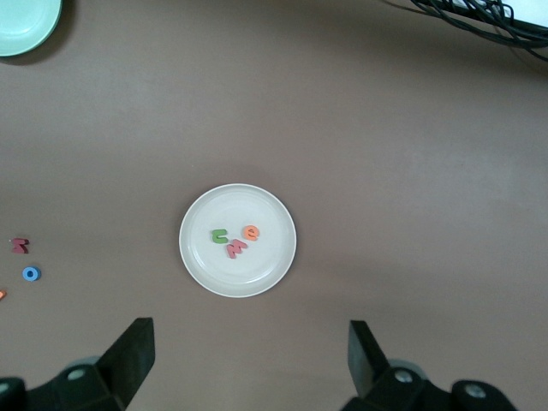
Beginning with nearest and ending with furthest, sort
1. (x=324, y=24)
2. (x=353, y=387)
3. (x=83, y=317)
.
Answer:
(x=324, y=24), (x=83, y=317), (x=353, y=387)

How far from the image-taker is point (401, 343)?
0.626m

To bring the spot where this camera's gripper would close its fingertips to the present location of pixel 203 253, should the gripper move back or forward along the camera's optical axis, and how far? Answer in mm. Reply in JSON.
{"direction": "forward", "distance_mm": 419}

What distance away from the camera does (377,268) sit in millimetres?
608

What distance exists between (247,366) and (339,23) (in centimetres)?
63.4

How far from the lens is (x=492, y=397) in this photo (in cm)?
9.2

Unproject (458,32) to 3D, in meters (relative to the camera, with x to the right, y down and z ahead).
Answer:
(0.316, -0.302, 0.569)

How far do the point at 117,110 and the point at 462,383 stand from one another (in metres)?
0.597

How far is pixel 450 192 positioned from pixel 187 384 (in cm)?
60.4

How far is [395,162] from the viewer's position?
0.588m

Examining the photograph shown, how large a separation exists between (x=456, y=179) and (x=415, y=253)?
0.153 m

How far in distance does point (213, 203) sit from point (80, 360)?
1.257ft

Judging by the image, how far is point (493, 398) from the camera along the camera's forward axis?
9.2 cm

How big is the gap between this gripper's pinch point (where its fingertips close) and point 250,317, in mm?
467

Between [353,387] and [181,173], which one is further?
[353,387]

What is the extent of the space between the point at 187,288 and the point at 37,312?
0.888ft

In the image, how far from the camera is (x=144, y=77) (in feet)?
1.805

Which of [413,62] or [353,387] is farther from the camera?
[353,387]

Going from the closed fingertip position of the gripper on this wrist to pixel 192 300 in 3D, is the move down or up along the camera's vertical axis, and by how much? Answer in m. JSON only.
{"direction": "down", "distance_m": 0.109}

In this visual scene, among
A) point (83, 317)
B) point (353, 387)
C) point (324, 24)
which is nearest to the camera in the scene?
point (324, 24)

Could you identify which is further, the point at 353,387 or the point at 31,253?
the point at 353,387

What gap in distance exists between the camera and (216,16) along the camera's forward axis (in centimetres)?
54.5

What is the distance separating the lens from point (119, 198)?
0.571 m

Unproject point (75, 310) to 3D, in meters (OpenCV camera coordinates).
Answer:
(-0.360, 0.186, 0.590)

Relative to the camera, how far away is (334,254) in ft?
1.975

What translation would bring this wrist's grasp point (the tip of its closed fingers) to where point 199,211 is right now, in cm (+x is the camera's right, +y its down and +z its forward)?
(-12.0, -5.3, 40.5)

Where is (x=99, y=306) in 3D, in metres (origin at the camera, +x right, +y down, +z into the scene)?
(-0.317, 0.180, 0.592)
